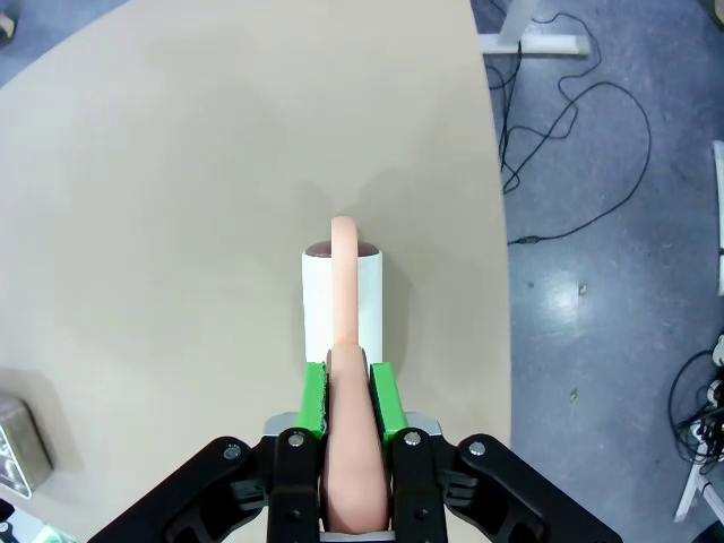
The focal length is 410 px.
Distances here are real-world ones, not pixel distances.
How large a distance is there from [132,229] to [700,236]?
143.6cm

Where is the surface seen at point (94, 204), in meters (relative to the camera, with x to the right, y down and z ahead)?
(-0.223, -0.062, 0.288)

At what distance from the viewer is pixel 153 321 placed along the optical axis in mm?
296

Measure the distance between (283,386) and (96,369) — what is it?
0.19 metres

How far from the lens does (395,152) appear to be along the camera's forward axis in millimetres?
241

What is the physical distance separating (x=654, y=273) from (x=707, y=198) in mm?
326

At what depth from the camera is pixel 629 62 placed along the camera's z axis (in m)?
0.94

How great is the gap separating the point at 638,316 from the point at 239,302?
48.38 inches

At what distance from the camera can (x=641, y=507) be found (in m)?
1.17

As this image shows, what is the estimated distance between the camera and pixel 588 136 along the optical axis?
1.01m

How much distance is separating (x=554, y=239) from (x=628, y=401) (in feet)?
2.00

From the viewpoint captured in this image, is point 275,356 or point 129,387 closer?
point 275,356

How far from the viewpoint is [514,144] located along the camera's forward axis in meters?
1.05

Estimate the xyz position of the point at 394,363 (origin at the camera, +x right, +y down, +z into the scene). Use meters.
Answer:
(0.021, 0.055, 0.266)

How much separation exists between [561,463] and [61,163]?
150.0 centimetres

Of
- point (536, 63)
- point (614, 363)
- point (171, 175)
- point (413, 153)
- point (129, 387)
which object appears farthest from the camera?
point (614, 363)

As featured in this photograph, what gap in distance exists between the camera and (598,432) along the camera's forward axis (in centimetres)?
115.3

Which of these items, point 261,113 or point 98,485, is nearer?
point 261,113

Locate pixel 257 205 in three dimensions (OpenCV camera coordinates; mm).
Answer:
(-69, -49, 263)

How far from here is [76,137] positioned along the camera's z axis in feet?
0.92

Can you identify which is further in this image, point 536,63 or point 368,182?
point 536,63

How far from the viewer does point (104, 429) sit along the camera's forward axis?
0.34 metres

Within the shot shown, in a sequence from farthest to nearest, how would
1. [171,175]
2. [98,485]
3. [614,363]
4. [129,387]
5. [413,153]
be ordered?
[614,363], [98,485], [129,387], [171,175], [413,153]
